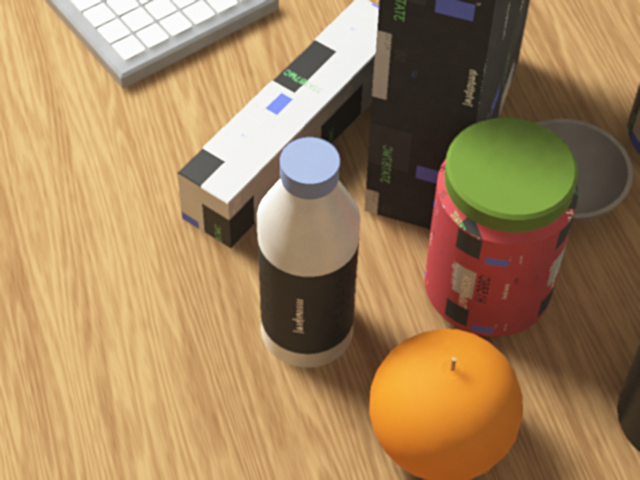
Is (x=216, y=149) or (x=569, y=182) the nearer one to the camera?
(x=569, y=182)

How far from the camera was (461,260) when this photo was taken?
764 millimetres

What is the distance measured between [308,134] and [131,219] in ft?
0.405

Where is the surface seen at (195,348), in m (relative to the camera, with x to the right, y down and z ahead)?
(-0.073, 0.064, 0.811)

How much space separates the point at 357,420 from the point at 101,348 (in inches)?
6.18

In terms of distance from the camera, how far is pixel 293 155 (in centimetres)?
69.5

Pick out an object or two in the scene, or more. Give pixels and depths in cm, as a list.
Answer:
- bottle [308, 257]: 71.5 cm
- jar [500, 226]: 73.0 cm

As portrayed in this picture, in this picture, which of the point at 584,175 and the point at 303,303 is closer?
the point at 303,303

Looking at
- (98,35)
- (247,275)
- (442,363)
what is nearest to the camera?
(442,363)

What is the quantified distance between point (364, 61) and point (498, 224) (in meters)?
0.199

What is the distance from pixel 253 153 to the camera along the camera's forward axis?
83.7cm

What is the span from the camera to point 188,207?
85.0 centimetres

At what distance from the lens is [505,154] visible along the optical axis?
0.748 m

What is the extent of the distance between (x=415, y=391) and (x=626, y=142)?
0.941 ft

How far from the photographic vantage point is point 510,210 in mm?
725

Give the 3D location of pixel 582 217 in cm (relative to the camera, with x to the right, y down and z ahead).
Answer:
(16.0, -1.4, 84.1)

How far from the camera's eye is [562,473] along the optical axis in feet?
2.515

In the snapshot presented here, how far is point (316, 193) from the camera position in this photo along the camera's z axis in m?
0.691
